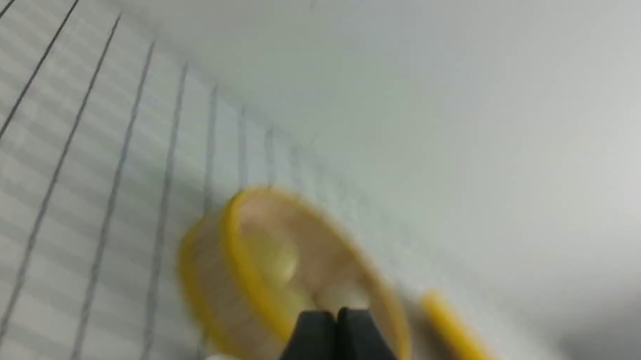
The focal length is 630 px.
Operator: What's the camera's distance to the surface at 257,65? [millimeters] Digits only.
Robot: 812
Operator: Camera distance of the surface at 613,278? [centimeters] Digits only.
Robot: 118.0
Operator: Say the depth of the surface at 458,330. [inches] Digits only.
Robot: 28.6
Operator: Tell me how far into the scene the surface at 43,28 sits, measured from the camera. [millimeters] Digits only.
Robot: 601
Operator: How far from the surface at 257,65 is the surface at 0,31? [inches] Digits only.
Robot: 13.0
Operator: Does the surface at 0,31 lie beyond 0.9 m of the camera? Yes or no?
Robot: No
